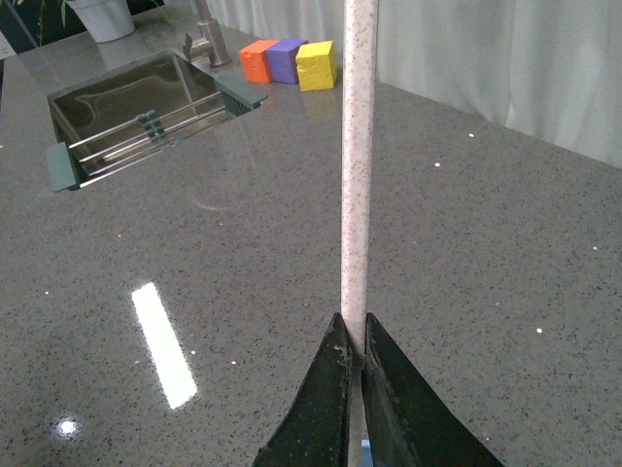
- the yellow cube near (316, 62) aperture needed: 6.8 cm
